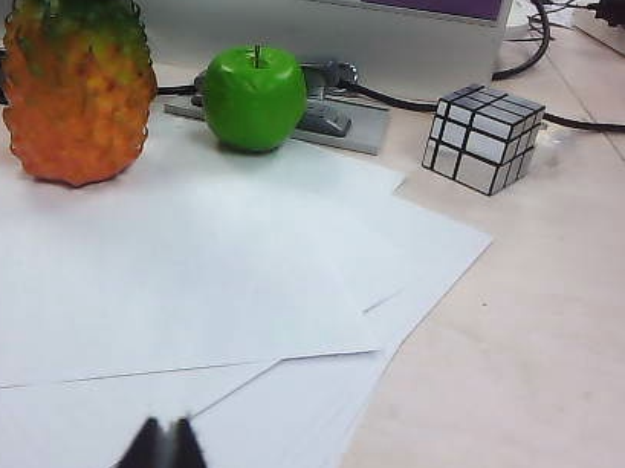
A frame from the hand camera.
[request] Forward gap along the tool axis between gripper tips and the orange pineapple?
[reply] Only counting the approach direction, the orange pineapple is forward of the fingertip plane by 318 mm.
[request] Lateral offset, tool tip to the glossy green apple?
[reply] The left-right offset of the glossy green apple with respect to the end effector is 17 mm to the right.
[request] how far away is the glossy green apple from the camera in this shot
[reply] Measured from the camera, the glossy green apple is 493 mm away.
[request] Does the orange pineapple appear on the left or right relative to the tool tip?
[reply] Measured against the claw, the orange pineapple lies left.
